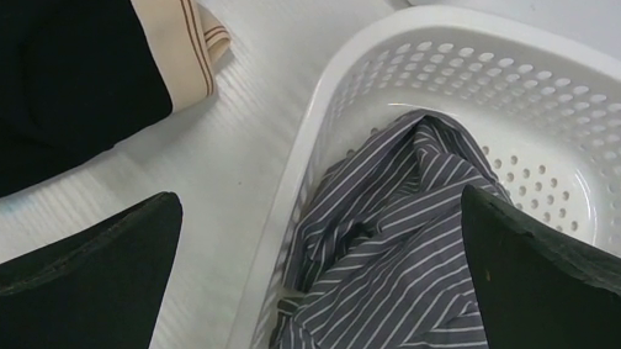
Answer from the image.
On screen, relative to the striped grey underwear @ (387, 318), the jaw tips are higher.
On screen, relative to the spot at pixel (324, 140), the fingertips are lower.
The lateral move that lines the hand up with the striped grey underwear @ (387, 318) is 29 mm right.
